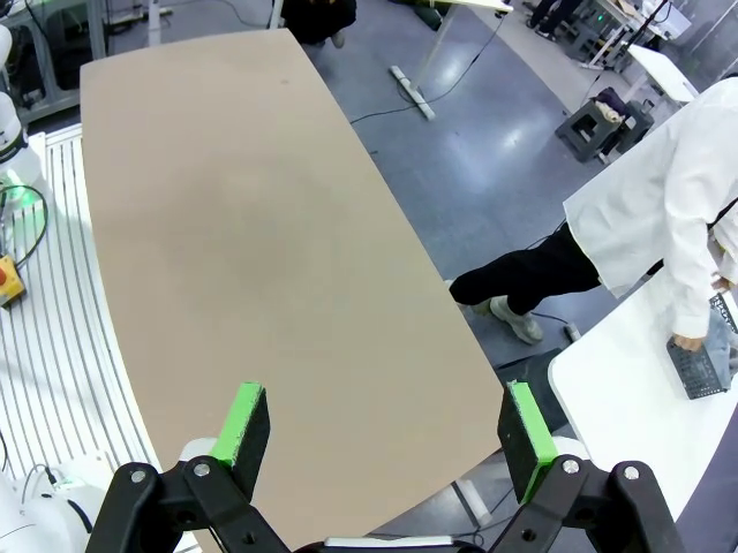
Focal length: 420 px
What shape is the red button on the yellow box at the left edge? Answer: Round
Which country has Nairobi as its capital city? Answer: Kenya
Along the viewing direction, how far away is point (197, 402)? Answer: 58.5 centimetres
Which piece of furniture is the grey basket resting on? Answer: A white table
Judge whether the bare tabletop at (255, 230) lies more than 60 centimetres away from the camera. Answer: Yes
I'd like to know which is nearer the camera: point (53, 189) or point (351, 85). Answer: Point (53, 189)
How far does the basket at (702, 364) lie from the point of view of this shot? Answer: 88.7 centimetres
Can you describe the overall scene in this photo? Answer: A black gripper with green-tipped fingers hangs over an empty tan tabletop in a workspace with a shiny grey floor. On the right, a person in a white top and black trousers reaches toward a basket. White robot equipment and a ridged white surface are visible on the left.
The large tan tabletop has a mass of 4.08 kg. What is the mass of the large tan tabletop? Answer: 4.08 kg
